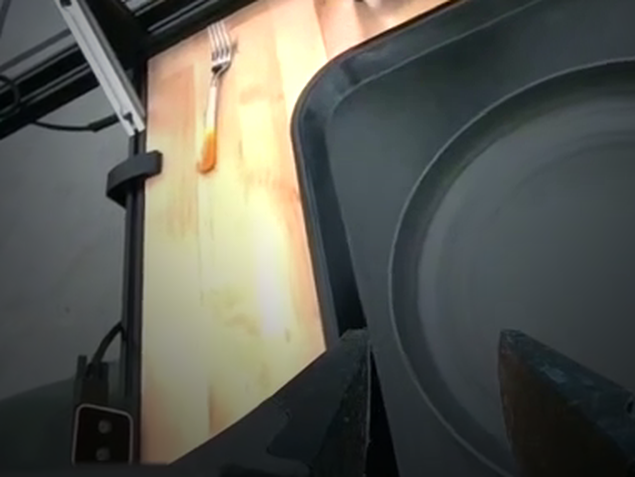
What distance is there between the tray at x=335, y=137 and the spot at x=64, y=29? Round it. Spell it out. two hundred ninety-three centimetres
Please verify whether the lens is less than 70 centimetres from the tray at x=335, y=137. yes
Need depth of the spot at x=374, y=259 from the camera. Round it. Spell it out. thirty-six centimetres
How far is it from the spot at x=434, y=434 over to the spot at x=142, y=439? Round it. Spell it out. twenty-one centimetres
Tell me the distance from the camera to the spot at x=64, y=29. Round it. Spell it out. two hundred ninety centimetres
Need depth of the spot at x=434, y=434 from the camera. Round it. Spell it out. twenty-nine centimetres
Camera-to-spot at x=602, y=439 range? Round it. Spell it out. six centimetres
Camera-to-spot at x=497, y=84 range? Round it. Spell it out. thirty-eight centimetres
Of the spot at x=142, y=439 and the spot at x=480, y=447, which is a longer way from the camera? the spot at x=142, y=439
